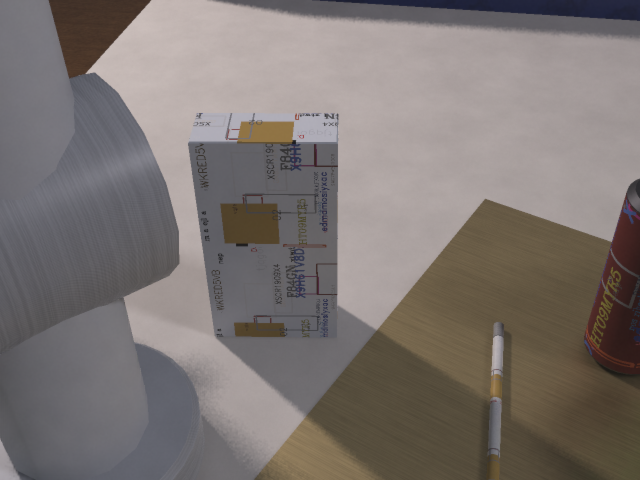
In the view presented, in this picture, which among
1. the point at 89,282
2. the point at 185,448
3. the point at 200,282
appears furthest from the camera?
the point at 200,282

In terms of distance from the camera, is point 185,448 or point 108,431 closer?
point 108,431

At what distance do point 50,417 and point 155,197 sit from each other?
13.3 centimetres

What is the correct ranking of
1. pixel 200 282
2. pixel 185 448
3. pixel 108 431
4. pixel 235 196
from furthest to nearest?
pixel 200 282 > pixel 235 196 > pixel 185 448 > pixel 108 431

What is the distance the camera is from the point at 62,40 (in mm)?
2978

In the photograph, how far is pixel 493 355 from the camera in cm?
53.1

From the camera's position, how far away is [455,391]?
515mm

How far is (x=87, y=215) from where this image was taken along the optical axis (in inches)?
12.82

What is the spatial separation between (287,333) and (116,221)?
0.24 m

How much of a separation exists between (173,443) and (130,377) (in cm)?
5.2

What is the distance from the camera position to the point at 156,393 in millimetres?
473

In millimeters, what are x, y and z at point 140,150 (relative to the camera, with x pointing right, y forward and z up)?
(-79, 339, 39)

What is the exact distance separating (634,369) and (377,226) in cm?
23.4

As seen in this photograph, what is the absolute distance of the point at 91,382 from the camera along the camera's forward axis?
0.39 meters

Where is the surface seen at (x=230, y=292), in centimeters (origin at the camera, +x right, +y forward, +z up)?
(-6.1, 52.8, -3.6)

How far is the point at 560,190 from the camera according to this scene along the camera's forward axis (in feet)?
2.27

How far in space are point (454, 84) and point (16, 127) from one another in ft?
2.04

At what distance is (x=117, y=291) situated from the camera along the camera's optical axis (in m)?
0.36

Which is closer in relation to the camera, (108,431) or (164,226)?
(164,226)

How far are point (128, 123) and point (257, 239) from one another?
17.1 centimetres

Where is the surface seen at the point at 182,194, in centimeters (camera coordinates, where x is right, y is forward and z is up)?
(-12.3, 69.3, 4.1)

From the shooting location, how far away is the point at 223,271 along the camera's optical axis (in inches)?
20.33
